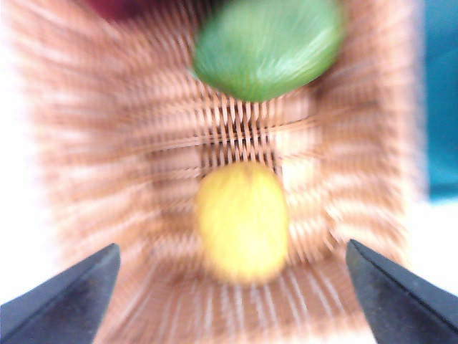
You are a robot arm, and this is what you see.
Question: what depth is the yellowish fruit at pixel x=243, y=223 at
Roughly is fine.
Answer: 19 centimeters

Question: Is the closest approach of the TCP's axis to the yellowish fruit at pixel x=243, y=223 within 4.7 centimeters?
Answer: yes

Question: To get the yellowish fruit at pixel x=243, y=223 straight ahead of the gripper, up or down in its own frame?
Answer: down

